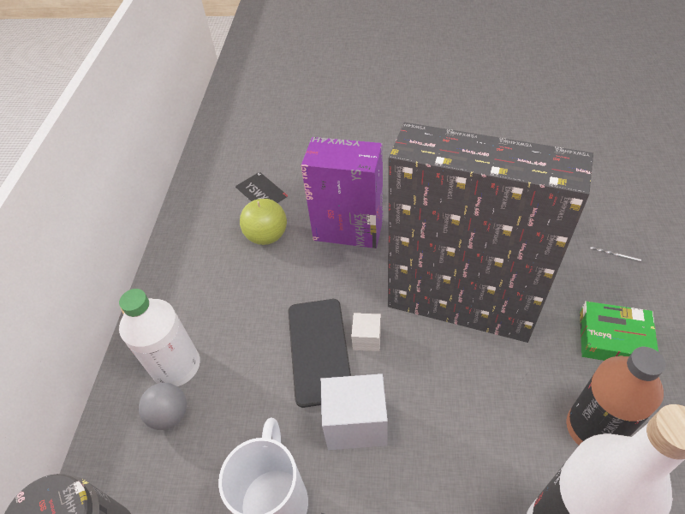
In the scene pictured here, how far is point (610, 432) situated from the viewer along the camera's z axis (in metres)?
0.572

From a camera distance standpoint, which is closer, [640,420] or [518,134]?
[640,420]

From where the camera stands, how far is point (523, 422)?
651 millimetres

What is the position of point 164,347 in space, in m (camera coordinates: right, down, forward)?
(-0.213, 0.108, 0.641)

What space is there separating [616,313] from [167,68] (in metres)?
1.097

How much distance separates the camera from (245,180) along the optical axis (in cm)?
95.2

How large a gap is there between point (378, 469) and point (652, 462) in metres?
0.335

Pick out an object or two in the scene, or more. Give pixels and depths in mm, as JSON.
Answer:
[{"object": "mug", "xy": [263, 477], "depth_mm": 626}, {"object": "card", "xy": [260, 188], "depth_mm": 936}, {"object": "box", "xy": [344, 190], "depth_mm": 750}]

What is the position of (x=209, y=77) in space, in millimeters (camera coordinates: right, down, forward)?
(-390, -525, 1565)

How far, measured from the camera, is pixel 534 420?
0.652 m

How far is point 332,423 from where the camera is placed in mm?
585

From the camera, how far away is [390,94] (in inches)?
42.68

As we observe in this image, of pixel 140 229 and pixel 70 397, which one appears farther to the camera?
pixel 140 229

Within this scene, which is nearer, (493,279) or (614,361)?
(614,361)

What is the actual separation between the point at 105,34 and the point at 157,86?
0.210 meters

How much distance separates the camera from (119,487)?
2.081ft

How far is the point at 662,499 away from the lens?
0.393m

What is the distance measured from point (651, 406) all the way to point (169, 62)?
3.993 feet
